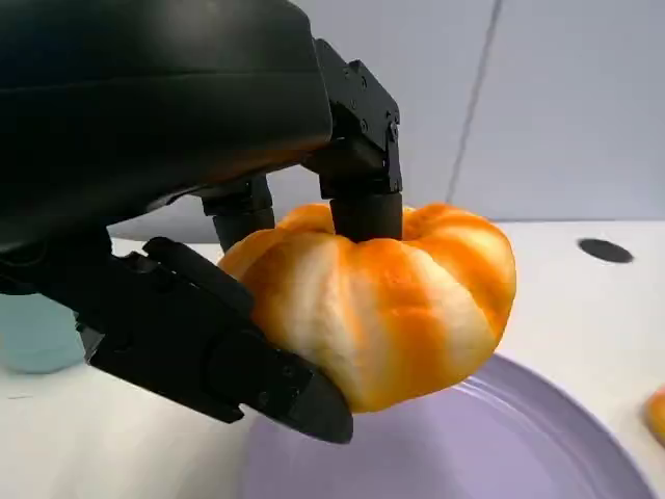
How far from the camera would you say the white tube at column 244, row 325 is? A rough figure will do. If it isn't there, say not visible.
not visible
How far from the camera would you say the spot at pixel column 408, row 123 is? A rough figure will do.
41 centimeters
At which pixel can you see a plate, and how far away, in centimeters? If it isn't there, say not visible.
column 498, row 447, 23 centimeters
